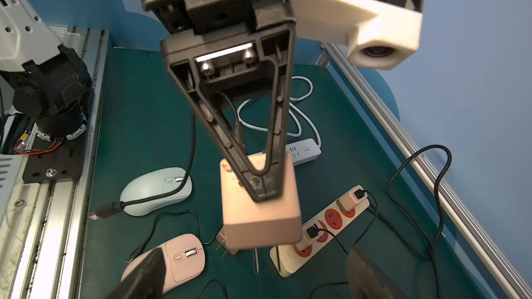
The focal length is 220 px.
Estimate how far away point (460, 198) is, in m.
0.514
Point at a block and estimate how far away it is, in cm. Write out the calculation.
Pixel: (260, 219)
Endpoints: (222, 206), (298, 198)
Size in pixels = √((298 − 222)² + (206 − 198)²) = 76 px
Physical size ≈ 4.0 cm
Depth = focal length × physical size ÷ size in pixels = 220 × 4.0 ÷ 76 = 11.6 cm
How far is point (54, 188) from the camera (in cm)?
35.6
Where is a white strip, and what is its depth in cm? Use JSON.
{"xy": [303, 149], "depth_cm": 54.2}
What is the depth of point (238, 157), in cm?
11.3
